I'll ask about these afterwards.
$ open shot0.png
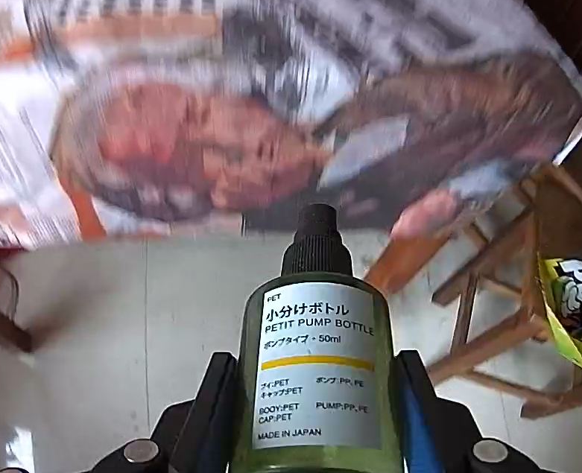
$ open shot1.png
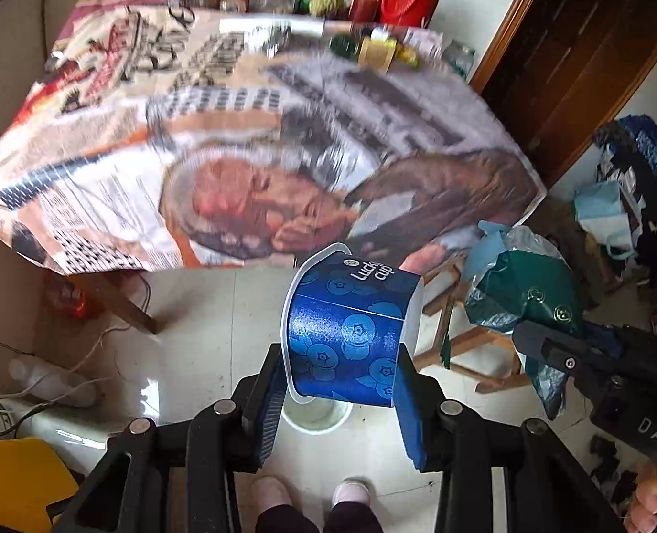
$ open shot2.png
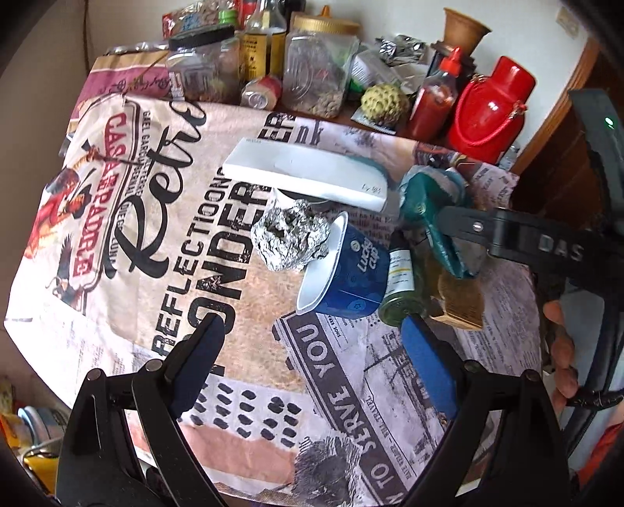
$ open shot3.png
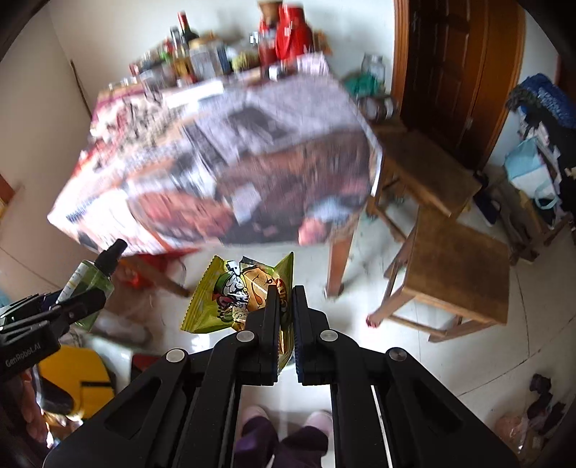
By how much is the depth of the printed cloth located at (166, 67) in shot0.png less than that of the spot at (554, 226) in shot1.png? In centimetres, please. 102 centimetres.
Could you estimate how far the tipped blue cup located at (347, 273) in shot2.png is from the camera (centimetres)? 14 centimetres.
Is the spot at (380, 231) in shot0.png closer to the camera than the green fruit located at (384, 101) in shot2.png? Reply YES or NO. NO.
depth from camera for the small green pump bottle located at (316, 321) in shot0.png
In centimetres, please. 10 centimetres.
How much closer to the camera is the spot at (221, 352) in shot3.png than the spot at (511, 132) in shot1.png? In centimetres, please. 139 centimetres.
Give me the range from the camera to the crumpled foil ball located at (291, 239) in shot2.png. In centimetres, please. 17 centimetres.
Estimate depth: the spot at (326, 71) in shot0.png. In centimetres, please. 26 centimetres.
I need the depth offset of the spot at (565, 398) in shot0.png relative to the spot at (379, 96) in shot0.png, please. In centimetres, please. 50 centimetres.
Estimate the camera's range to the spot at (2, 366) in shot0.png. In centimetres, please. 79 centimetres.
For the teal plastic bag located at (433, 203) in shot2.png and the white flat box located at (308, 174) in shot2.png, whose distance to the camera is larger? The white flat box.
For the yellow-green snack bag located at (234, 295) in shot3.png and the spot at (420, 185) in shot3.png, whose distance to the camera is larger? The spot at (420, 185) in shot3.png.
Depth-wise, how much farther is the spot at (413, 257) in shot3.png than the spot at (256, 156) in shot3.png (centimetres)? 18 centimetres.
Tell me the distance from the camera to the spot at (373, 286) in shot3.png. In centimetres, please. 87 centimetres.
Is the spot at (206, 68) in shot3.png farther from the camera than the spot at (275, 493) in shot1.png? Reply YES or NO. NO.
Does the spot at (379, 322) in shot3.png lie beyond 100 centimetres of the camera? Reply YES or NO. NO.
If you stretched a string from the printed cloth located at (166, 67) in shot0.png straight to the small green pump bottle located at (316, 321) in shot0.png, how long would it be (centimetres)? 20 centimetres.
